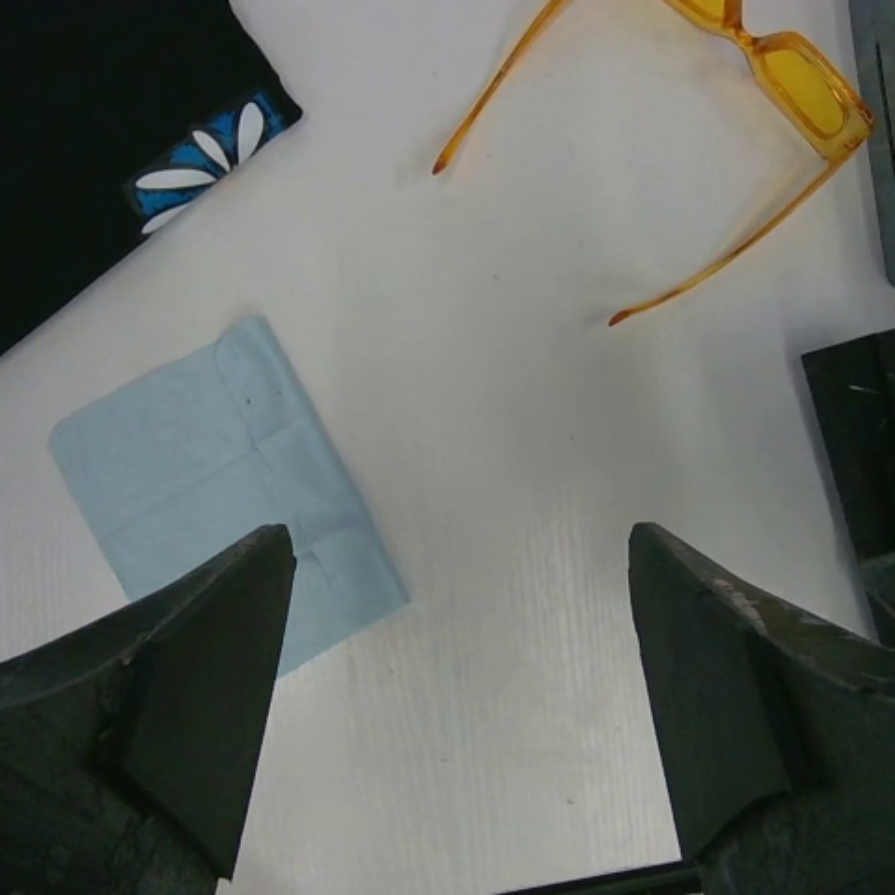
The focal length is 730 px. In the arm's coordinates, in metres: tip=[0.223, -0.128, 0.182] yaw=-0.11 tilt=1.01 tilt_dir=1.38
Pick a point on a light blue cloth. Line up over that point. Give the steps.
Light blue cloth: at (209, 448)
Spot straight below the gripper: (413, 538)
Gap right in the picture ≈ -0.086 m
Gap up in the picture ≈ 0.039 m
Picture right, in the arm's axes = (cos(yaw), sin(yaw)) = (cos(-0.11), sin(-0.11)) = (0.994, -0.110)
Picture up, in the arm's axes = (-sin(yaw), cos(yaw)) = (0.110, 0.994)
Move = gap right × picture right + gap up × picture up = -0.086 × (0.994, -0.110) + 0.039 × (0.110, 0.994) = (-0.081, 0.048) m
Target = tip + move = (0.223, -0.128) + (-0.081, 0.048) = (0.142, -0.080) m
Distance to move = √((-0.081)² + 0.048²) = 0.094 m
Already lined up (within 0.02 m)? 0.094 ≥ 0.02, so no
